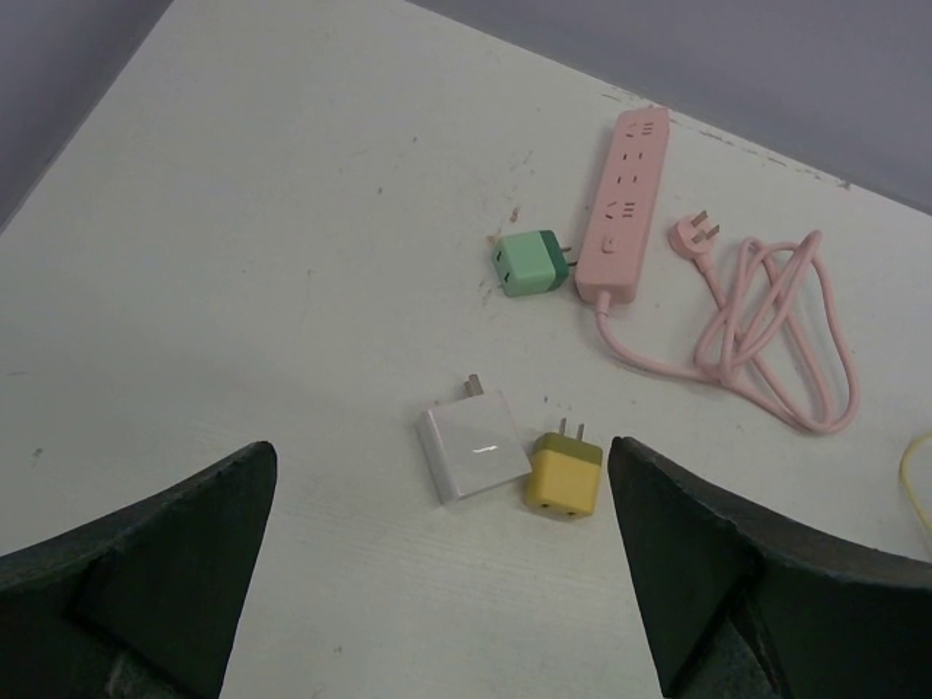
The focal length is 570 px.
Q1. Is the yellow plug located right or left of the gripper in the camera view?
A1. Right.

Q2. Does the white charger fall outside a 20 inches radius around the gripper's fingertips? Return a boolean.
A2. False

